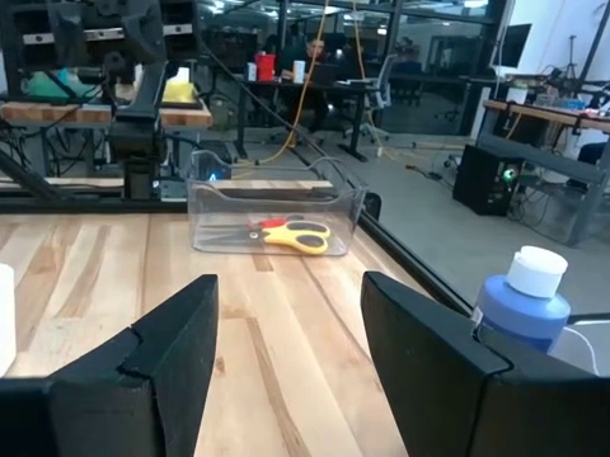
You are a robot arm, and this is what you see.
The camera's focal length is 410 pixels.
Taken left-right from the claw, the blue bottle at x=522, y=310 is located 15 centimetres to the right.
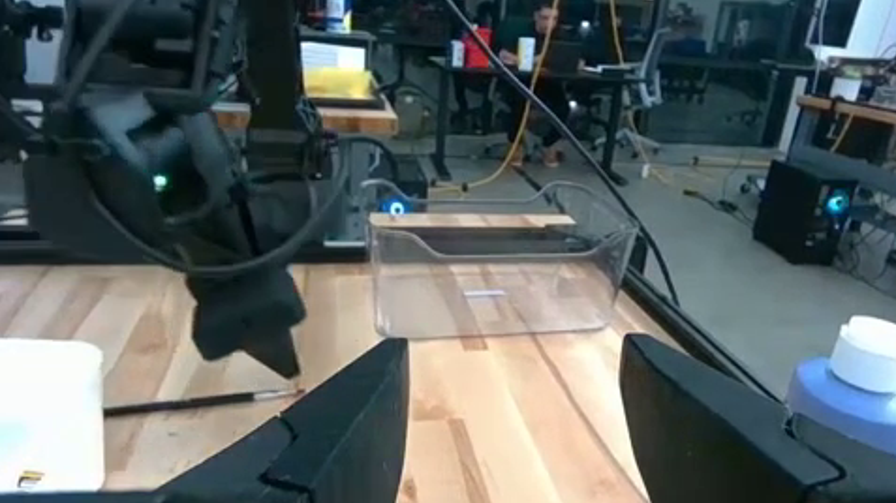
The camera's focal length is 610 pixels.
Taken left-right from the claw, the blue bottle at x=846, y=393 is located 15 centimetres to the right.
